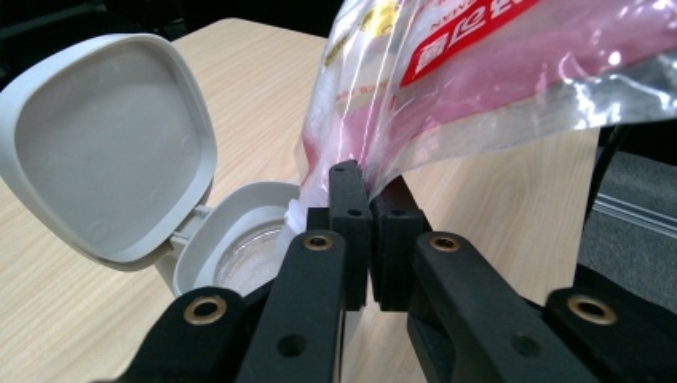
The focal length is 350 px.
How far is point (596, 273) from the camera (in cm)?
36.3
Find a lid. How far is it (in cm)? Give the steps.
Position in the image: (109, 142)
Opposite edges: (58, 53), (163, 248)
Size in the image = sqrt((163 - 58)^2 + (248 - 53)^2) = 221 px
Actual size ≈ 7.7 cm
Depth = focal length * actual size / size in the image = 350 * 7.7 / 221 = 12.2 cm
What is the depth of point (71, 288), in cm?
24.8
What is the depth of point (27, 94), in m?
0.091
